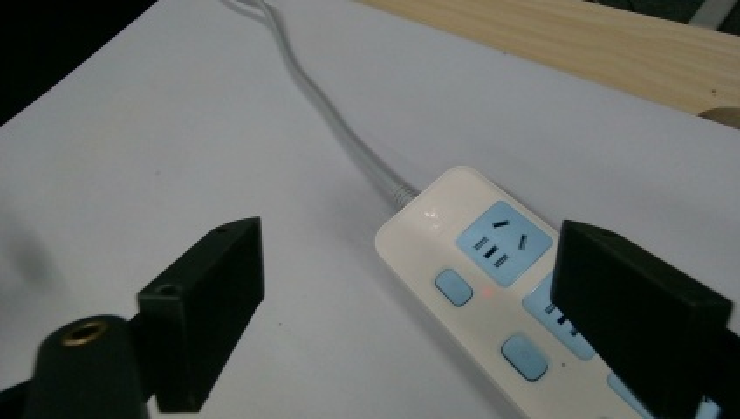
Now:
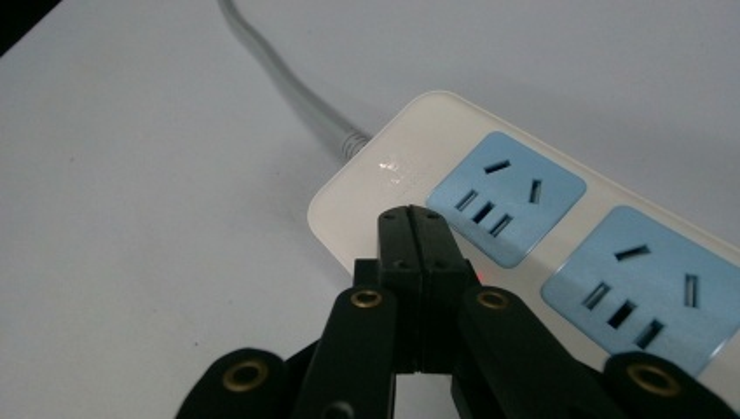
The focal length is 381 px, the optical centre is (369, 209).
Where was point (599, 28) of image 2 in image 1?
[572, 127]
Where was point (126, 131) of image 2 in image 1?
[204, 154]
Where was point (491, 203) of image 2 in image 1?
[496, 247]
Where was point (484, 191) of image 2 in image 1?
[492, 238]
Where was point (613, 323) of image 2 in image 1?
[560, 322]
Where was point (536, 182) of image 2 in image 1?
[524, 236]
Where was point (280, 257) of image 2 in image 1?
[342, 266]
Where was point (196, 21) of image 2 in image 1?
[260, 66]
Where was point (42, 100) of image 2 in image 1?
[120, 115]
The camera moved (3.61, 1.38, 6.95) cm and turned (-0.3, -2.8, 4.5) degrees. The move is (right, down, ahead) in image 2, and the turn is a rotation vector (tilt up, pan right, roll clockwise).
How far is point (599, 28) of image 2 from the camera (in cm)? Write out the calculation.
Match in image 1: (572, 127)
Lens distortion: small
Without the rotation = (572, 127) rotated by (0.3, 2.8, -4.5) degrees = (589, 106)
Parallax in y = 106 - 28 = 78 px
Pixels from centre = 106 - 209 = -103 px
Depth = (focal length * move down - pixels from centre * move ahead) / parallax = (381 * 1.38 - (-103) * 6.95) / 78 = (525.78 - (-715.85)) / 78 = 1241.63 / 78 = 15.9 cm
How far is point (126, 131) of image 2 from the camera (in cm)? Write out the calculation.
Match in image 1: (204, 154)
Lens distortion: small
Without the rotation = (204, 154) rotated by (0.3, 2.8, -4.5) degrees = (222, 165)
Parallax in x = 222 - 126 = 96 px
Pixels from centre = 222 - 369 = -147 px
Depth = (focal length * move right - pixels from centre * move ahead) / parallax = (381 * 3.61 - (-147) * 6.95) / 96 = (1375.41 - (-1021.65)) / 96 = 2397.06 / 96 = 25.0 cm
